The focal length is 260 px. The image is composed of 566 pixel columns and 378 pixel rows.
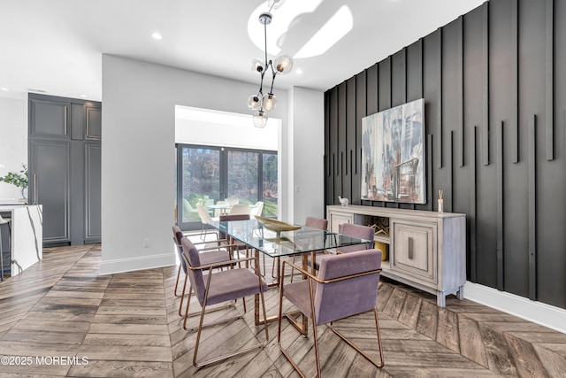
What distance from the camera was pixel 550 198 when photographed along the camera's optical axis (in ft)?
7.19

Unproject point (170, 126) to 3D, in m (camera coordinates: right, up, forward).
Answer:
(-1.71, 0.95, 3.97)

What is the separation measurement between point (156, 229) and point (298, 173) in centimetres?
253

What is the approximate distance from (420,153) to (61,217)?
6.41m

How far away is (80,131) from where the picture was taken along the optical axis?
17.2 ft

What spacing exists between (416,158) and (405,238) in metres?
1.04

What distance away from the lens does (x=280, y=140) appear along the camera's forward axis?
16.0 feet

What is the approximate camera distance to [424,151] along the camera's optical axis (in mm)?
3182

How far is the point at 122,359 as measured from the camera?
1801mm

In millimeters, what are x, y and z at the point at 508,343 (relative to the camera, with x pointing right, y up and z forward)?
(1709, -1169, 1982)

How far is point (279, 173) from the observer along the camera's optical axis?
192 inches

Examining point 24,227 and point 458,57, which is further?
point 24,227

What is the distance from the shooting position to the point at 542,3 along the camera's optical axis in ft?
7.33

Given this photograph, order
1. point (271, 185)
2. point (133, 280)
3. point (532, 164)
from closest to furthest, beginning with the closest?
point (532, 164) < point (133, 280) < point (271, 185)

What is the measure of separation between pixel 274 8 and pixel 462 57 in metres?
2.07

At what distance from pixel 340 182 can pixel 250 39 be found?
2690 mm

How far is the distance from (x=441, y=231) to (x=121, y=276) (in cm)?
385

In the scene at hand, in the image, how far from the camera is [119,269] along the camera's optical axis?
11.8 feet

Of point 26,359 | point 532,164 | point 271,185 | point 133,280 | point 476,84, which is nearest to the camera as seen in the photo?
point 26,359

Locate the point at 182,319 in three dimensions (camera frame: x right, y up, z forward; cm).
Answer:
(-91, -118, 237)

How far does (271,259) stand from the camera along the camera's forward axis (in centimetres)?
425

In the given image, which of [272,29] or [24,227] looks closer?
[272,29]
